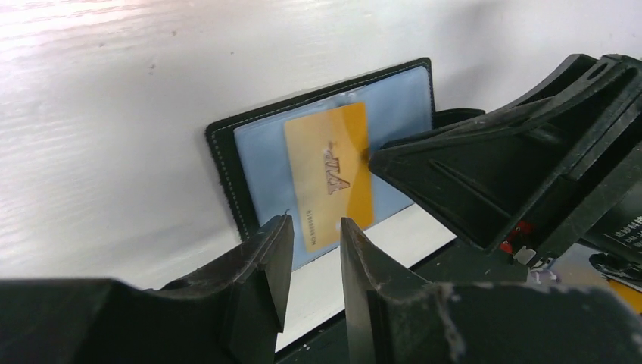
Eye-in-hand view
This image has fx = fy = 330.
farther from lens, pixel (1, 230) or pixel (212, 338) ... pixel (1, 230)
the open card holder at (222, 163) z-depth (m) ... 0.166
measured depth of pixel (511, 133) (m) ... 0.152
